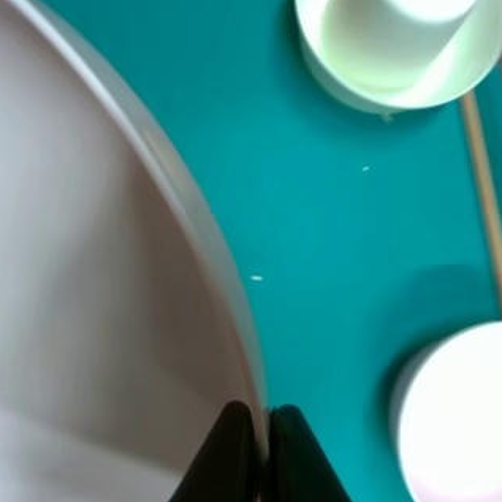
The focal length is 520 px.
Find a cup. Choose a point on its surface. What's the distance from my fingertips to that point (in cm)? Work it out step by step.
Where the fingertips would meet: at (257, 429), depth ~ 9.5 cm
Cup: at (404, 0), depth ~ 23.6 cm
Ahead = object depth - fingertip depth = 23.6 - 9.5 = 14.1 cm
Right of the fingertips ~ 6.6 cm
Down from the fingertips ~ -14.7 cm
Straight-line distance = sqrt(ahead**2 + right**2 + down**2) = sqrt(14.1**2 + 6.6**2 + (-14.7)**2) = 21.4 cm
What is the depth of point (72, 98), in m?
0.09
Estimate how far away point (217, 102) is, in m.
0.31
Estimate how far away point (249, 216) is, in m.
0.31
